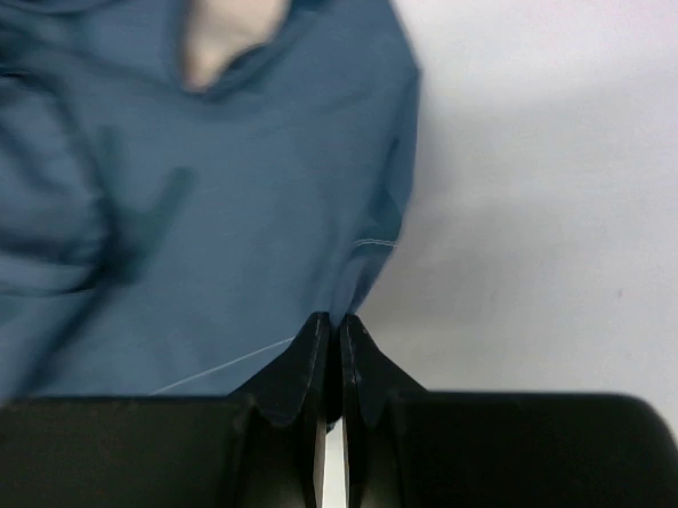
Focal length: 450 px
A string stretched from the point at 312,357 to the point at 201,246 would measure 9.9 centimeters.
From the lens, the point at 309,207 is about 17.7 centimeters away.
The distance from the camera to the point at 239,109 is 17.6 centimeters.
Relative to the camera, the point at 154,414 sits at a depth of 3.3 centimeters.
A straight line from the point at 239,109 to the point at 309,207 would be 4.7 centimeters long.
